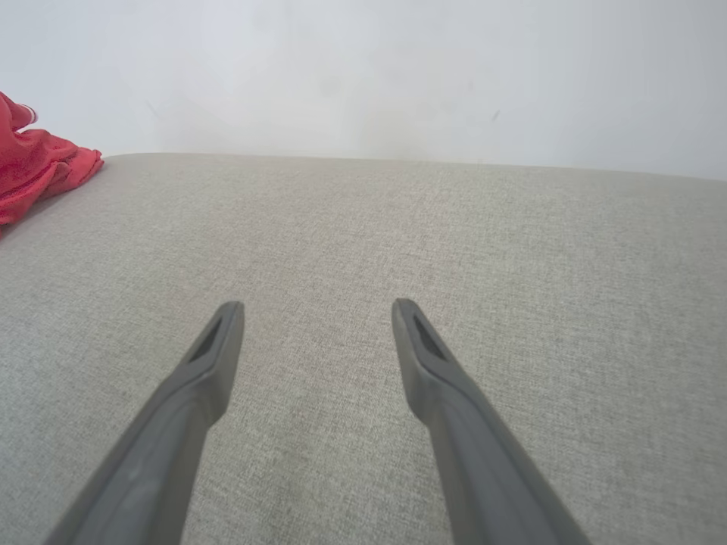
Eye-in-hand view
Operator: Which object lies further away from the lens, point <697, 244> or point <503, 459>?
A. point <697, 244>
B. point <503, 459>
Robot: A.
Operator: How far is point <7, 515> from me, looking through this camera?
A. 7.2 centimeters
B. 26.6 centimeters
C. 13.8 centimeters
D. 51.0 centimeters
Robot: C.
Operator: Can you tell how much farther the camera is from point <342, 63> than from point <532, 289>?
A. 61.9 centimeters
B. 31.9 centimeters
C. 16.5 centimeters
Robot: B.
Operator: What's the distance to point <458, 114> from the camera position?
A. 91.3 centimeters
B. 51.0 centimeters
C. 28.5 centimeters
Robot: B.
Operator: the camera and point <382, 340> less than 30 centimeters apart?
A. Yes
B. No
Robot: A.
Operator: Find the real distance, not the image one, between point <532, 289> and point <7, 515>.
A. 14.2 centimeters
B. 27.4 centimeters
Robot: B.
